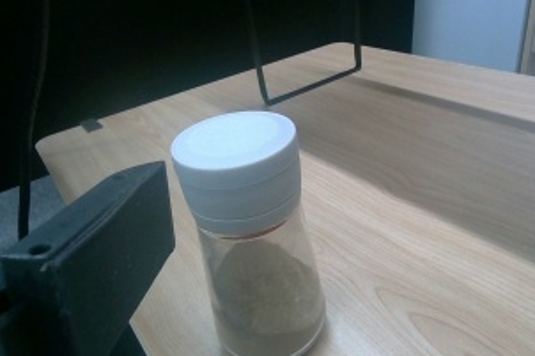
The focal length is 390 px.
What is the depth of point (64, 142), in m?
0.612
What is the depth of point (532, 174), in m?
0.421
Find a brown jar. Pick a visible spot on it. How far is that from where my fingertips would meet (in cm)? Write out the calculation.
Where the fingertips would meet: at (350, 171), depth ≈ 11.2 cm
Brown jar: at (250, 229), depth ≈ 21.0 cm
Ahead = object depth - fingertip depth = 21.0 - 11.2 = 9.8 cm
Right of the fingertips ≈ -4.7 cm
Down from the fingertips ≈ 3.7 cm
Straight-line distance = √(ahead² + right² + down²) = √(9.8² + (-4.7)² + 3.7²) = 11.5 cm
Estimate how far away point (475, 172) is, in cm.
43.5
